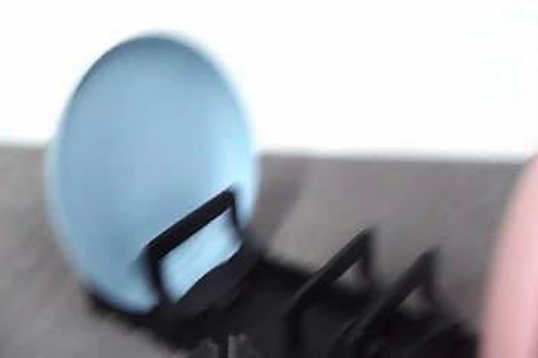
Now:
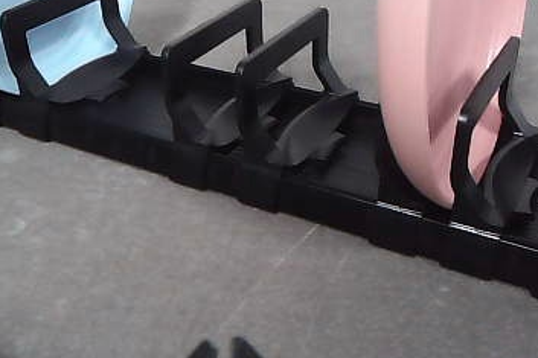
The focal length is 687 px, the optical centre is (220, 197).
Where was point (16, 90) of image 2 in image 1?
[150, 310]
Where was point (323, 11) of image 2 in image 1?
[435, 251]
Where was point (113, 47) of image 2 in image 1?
[233, 250]
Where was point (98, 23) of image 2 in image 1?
[220, 228]
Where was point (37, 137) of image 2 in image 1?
[167, 348]
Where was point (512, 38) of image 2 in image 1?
out of view
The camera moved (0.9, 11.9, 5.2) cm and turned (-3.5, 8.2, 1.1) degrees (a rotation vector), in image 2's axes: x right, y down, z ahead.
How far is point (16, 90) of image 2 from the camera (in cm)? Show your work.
Match in image 1: (150, 310)
Lens distortion: small
Without the rotation = (150, 310) rotated by (3.5, -8.2, -1.1) degrees = (51, 272)
Disparity in y = 272 − 90 = 182 px
Pixels from centre = 272 − 197 = 75 px
Depth = (focal length × move down − pixels from centre × move ahead) ÷ disparity = (687 × 11.9 − 75 × 5.2) ÷ 182 = (8175.3 − 390) ÷ 182 = 7785.3 ÷ 182 = 42.8 cm
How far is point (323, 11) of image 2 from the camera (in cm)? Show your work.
Match in image 1: (435, 251)
Lens distortion: small
Without the rotation = (435, 251) rotated by (3.5, -8.2, -1.1) degrees = (331, 205)
Disparity in y = 205 − 11 = 194 px
Pixels from centre = 205 − 197 = 8 px
Depth = (focal length × move down − pixels from centre × move ahead) ÷ disparity = (687 × 11.9 − 8 × 5.2) ÷ 194 = (8175.3 − 41.6) ÷ 194 = 8133.7 ÷ 194 = 41.9 cm
